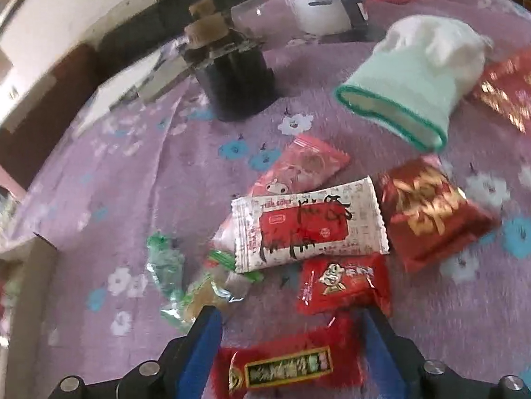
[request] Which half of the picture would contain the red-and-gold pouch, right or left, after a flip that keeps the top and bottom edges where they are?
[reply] left
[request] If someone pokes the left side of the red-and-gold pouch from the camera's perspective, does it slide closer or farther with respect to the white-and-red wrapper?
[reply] farther
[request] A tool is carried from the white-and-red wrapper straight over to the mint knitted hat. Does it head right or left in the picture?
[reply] right
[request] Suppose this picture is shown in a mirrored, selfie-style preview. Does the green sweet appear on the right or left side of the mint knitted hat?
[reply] right
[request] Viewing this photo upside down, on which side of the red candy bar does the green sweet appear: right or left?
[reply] right
